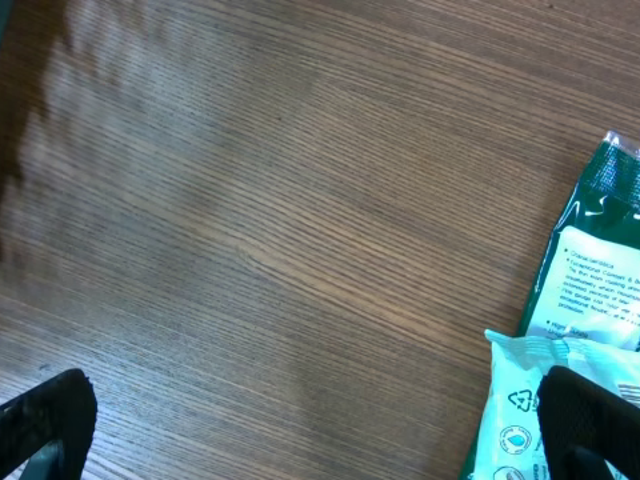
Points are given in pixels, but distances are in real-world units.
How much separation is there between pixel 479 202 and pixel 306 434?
14.4cm

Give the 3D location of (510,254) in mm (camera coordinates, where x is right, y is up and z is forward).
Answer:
(93, -7, 210)

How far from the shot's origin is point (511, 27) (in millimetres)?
208

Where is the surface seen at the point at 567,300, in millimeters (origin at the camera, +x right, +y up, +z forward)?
(116, -28, 201)

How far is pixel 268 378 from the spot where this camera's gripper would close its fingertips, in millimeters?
129

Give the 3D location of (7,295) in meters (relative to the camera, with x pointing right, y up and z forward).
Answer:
(-0.162, -0.029, 0.222)

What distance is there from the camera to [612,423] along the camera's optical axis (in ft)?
0.24

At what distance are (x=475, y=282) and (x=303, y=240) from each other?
0.09 meters

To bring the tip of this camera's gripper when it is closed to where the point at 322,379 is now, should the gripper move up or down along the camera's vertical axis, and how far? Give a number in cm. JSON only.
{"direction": "down", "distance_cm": 3.6}

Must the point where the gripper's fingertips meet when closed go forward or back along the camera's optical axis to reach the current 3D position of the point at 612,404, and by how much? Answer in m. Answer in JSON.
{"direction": "back", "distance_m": 0.019}

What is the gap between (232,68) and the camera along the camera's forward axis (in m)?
0.21

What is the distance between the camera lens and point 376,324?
0.701ft

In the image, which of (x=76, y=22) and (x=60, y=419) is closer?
(x=60, y=419)

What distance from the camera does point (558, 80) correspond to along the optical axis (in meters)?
0.21

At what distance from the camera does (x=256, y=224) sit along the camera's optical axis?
0.21m

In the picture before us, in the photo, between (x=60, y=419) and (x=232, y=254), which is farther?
(x=232, y=254)

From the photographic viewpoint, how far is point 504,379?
182 mm

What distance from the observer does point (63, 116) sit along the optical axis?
0.717 ft

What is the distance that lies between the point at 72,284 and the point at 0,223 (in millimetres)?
49

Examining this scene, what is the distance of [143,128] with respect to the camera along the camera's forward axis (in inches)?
8.54

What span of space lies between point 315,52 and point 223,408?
0.18m

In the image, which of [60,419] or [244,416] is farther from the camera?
[244,416]

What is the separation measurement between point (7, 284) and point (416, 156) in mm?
219

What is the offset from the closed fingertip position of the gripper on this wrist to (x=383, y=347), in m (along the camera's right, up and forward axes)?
(0.032, -0.019, 0.119)

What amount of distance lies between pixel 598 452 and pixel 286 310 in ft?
0.51
